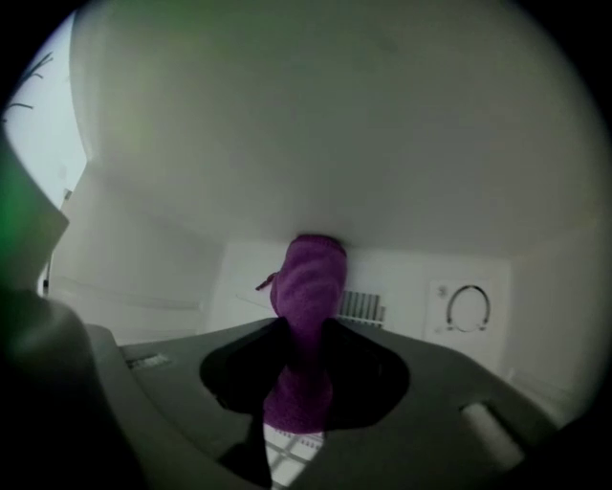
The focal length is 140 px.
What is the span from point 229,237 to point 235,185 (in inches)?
4.34

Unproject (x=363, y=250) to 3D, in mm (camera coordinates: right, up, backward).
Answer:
(52, -6, -126)

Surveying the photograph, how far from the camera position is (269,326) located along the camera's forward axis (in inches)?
3.24

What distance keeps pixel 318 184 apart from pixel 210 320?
22.9 centimetres

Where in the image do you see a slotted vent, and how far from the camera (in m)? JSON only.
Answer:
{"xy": [360, 306], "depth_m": 0.118}

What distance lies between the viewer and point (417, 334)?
0.303 feet

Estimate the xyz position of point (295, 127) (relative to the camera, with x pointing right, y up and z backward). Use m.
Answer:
(-0.003, 0.038, -0.039)

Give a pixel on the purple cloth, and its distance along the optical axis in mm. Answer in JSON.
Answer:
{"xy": [307, 282], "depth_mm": 104}

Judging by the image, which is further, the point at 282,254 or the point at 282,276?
the point at 282,254

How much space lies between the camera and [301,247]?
4.62 inches

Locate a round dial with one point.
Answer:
(469, 308)

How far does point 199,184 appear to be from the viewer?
7.4 centimetres

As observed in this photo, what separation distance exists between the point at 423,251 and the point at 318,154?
11.7 cm

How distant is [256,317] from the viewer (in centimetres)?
15.3

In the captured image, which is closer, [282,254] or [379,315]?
[379,315]

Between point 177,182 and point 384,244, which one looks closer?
point 177,182

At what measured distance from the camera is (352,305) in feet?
0.40

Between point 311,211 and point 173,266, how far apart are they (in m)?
0.18

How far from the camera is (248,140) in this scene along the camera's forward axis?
45mm

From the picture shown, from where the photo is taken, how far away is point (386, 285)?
114mm
